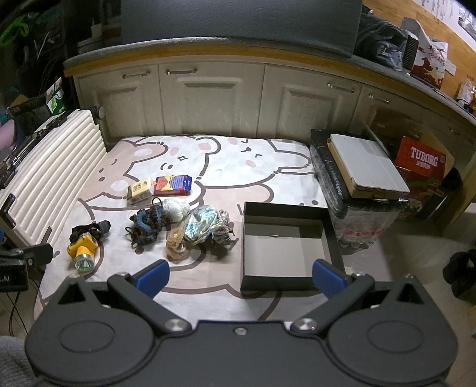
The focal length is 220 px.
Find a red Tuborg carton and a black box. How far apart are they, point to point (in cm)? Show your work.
Red Tuborg carton: pixel (420, 164), depth ≈ 57.7 cm
Black box: pixel (285, 238), depth ≈ 50.2 cm
Difference across the image ≈ 56.0 cm
Depth difference = 57.7 - 50.2 = 7.5 cm
Distance = √(difference across the image² + depth difference²) = √(56.0² + 7.5²) = 56.5 cm
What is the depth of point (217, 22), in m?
0.453
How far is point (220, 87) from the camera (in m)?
0.649
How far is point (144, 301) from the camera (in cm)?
6.7
